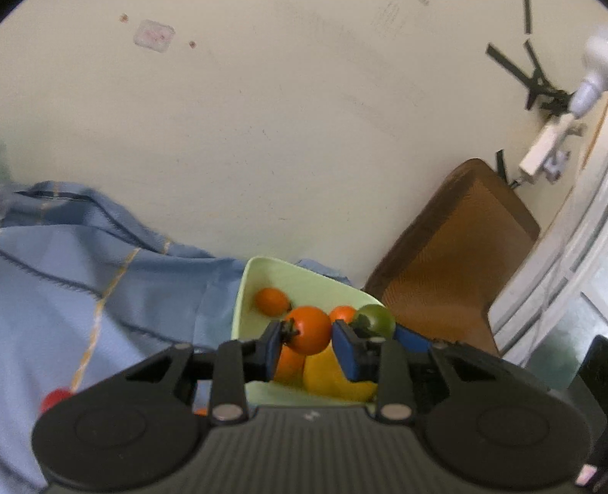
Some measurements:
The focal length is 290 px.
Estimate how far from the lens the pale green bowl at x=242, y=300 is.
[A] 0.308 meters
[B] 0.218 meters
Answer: [B] 0.218 meters
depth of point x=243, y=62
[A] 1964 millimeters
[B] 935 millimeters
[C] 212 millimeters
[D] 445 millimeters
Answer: [C] 212 millimeters
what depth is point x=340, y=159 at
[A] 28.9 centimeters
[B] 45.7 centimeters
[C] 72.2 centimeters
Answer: [A] 28.9 centimeters
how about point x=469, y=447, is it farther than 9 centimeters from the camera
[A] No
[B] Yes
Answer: [A] No
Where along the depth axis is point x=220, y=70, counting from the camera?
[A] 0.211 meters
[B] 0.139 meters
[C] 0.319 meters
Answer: [A] 0.211 meters
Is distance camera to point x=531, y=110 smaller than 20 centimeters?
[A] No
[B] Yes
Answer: [A] No
